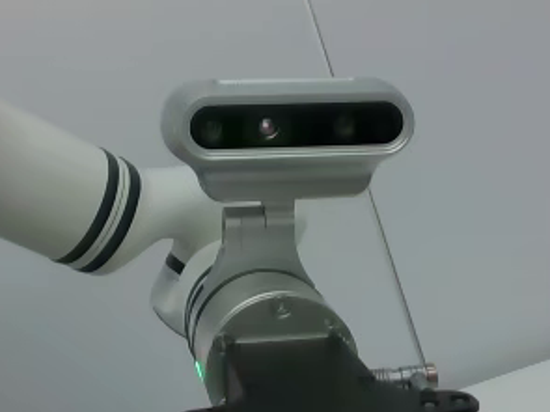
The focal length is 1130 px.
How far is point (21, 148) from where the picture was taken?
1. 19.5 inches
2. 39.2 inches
1.
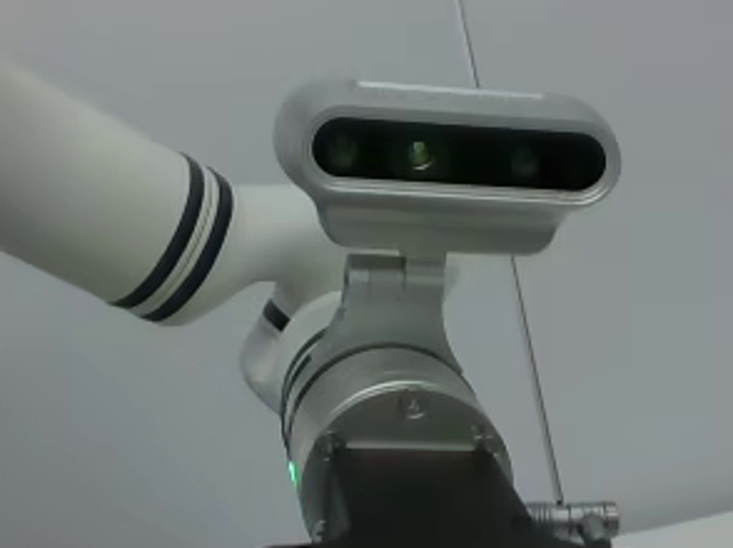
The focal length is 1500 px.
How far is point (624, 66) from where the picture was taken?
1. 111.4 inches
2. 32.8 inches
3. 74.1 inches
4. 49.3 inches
2.
